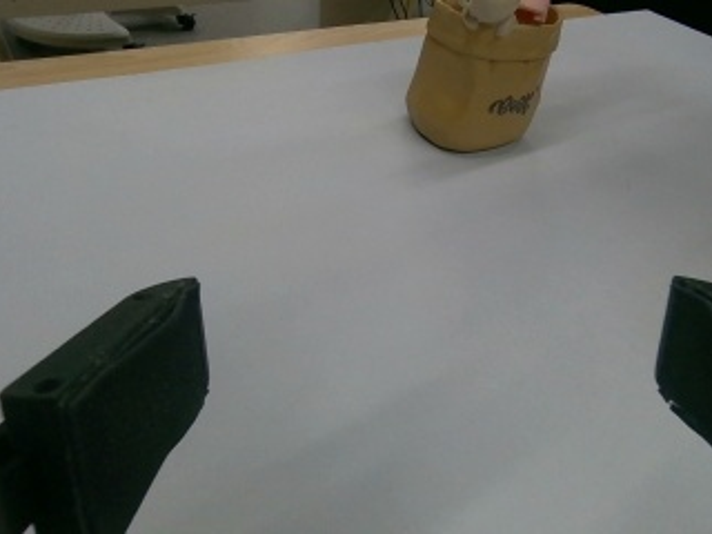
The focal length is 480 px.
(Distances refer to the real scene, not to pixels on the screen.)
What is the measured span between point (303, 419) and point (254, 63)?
0.979ft

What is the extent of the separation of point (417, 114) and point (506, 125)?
5.6 cm

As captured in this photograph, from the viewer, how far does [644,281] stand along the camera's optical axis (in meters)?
0.23

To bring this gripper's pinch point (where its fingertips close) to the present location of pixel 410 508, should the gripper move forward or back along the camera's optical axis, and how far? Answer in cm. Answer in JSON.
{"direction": "forward", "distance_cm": 3.7}

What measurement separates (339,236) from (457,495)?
5.08 inches

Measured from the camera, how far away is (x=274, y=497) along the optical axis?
150 mm

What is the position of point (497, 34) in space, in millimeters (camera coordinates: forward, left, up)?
(252, -75, 124)

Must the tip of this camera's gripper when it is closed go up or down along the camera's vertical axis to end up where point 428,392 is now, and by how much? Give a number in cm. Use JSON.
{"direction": "down", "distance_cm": 4.0}

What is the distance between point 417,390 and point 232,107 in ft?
0.76

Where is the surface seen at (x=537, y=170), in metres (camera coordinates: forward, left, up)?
(0.297, -0.114, 0.061)

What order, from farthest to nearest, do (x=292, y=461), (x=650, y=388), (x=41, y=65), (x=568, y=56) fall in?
(x=568, y=56)
(x=41, y=65)
(x=650, y=388)
(x=292, y=461)

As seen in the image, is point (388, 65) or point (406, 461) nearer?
point (406, 461)

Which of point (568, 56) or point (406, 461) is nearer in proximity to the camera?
point (406, 461)

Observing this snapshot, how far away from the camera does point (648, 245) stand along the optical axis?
25.2 cm

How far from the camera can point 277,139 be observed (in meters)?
0.30

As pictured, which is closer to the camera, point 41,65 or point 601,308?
point 601,308

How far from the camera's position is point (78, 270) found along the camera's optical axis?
0.21 metres

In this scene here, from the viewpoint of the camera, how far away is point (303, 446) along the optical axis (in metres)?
0.16

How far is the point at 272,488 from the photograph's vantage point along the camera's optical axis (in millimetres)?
152

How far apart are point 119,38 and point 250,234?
5.842 feet

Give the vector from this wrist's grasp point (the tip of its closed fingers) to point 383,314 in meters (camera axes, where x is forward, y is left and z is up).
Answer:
(0.092, 0.004, -0.013)

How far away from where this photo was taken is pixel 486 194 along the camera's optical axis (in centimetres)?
27.3

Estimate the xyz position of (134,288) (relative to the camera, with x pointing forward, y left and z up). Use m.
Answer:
(0.206, 0.092, -0.009)

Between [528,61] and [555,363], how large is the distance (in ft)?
0.57

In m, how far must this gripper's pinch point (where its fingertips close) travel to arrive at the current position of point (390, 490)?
0.08

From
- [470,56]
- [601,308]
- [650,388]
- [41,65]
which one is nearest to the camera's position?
[650,388]

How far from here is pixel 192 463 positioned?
15.6 cm
